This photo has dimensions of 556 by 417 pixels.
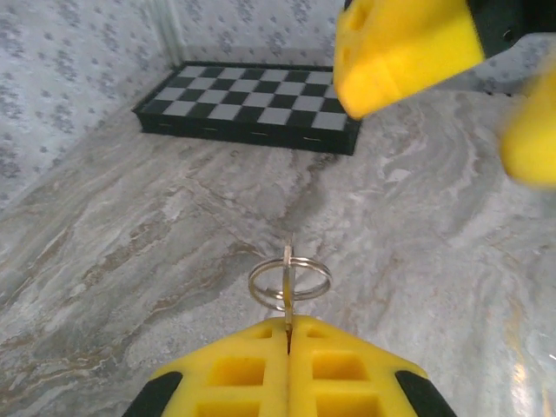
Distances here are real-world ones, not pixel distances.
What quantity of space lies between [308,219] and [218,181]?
0.145m

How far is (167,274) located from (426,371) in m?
0.270

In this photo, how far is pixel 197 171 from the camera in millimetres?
489

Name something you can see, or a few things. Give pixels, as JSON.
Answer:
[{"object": "key", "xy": [287, 276]}]

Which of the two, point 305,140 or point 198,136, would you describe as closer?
point 305,140

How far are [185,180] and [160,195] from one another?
0.040 m

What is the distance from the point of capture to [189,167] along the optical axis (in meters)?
0.499

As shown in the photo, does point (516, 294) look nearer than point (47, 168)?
Yes

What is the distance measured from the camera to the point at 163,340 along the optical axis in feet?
1.055

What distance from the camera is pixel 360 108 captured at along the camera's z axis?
11.8 centimetres

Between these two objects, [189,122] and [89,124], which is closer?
[189,122]

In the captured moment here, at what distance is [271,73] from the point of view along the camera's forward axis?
586mm

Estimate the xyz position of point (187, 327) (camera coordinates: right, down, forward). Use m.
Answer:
(-0.092, 0.114, 0.329)

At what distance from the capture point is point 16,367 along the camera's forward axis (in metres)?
0.318

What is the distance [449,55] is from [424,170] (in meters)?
0.344

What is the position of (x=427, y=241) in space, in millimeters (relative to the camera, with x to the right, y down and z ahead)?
(158, 35, 369)

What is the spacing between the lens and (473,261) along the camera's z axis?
34.6cm

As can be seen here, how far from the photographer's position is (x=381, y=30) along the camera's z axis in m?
0.109
